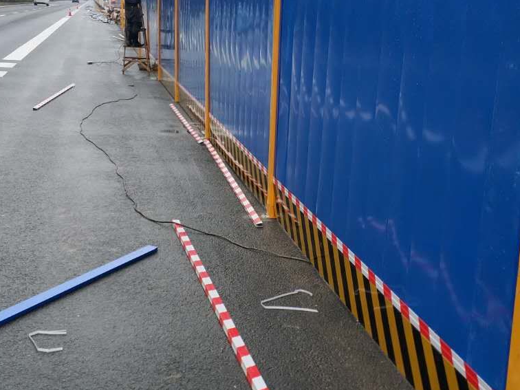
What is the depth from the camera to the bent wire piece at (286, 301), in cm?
438.3
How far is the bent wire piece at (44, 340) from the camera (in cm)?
377.8
